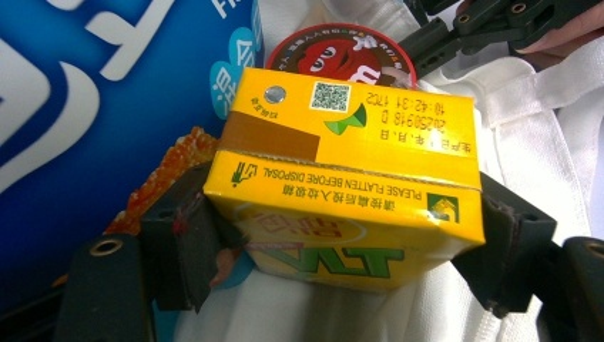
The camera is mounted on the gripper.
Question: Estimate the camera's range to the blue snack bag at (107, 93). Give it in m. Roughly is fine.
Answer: Around 0.06 m.

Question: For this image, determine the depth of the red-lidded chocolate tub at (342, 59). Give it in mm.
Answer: Estimated at 129 mm.

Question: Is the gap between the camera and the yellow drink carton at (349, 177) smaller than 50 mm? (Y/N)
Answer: N

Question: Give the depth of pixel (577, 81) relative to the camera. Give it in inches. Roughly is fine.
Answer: Approximately 5 in.

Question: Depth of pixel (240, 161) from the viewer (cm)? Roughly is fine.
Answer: Around 7 cm.

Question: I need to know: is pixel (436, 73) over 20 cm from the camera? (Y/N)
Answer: N

